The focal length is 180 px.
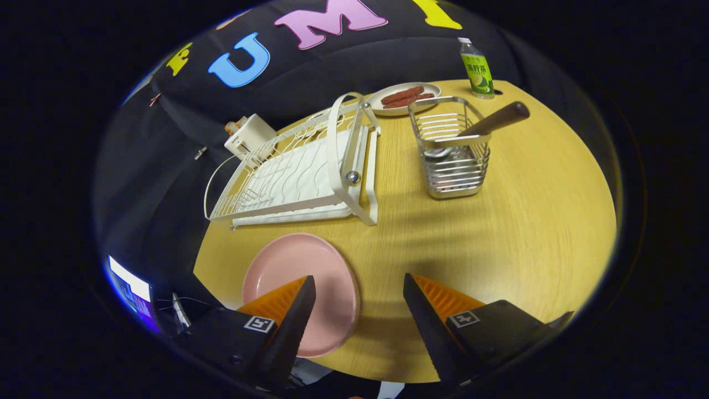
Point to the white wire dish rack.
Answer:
(299, 172)

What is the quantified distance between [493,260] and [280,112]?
89.7cm

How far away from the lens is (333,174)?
0.538 feet

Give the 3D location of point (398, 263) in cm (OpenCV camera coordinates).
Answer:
(4.3, 7.1, 18.6)

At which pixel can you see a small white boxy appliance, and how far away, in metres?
[250,136], 0.470 metres

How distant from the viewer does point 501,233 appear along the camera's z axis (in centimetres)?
14.6

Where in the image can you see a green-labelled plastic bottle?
(476, 69)

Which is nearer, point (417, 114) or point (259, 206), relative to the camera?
point (417, 114)

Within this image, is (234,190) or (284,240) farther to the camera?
(234,190)

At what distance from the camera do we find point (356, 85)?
0.542 m

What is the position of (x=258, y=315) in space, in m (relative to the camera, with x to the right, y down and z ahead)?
(-0.058, 0.072, 0.075)

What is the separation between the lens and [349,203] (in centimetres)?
18.5

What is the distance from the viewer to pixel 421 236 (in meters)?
0.191

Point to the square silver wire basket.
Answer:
(453, 155)

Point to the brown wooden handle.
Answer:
(496, 119)

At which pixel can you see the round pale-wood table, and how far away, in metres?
[498,233], 0.148 metres

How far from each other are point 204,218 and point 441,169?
1.160 metres

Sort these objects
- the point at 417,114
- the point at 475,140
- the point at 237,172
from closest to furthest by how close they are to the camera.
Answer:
1. the point at 475,140
2. the point at 417,114
3. the point at 237,172

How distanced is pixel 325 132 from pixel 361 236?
38.8 centimetres

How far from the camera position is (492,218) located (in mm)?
160

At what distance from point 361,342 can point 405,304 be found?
7.3cm

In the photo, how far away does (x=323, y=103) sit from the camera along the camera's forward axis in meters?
0.622

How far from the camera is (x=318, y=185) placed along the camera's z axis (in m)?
0.325
